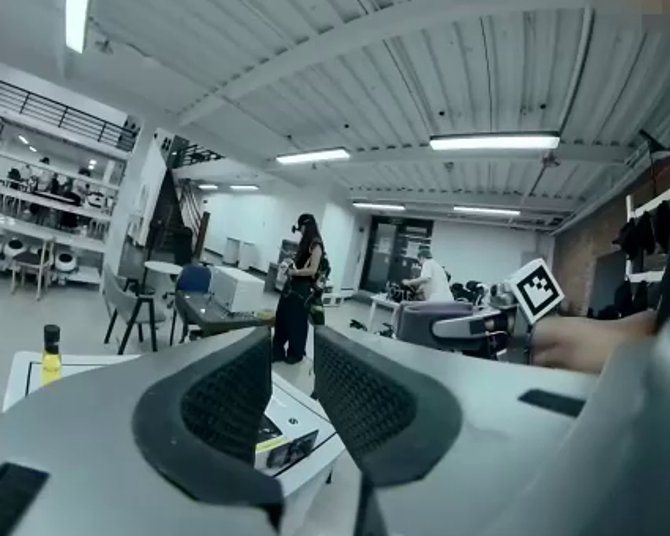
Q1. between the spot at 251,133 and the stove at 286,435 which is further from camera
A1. the spot at 251,133

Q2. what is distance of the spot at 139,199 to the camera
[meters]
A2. 4.93 m

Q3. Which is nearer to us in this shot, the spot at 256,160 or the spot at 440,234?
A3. the spot at 256,160

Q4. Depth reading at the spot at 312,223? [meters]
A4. 2.54 m

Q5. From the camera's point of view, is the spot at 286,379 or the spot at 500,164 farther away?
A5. the spot at 500,164

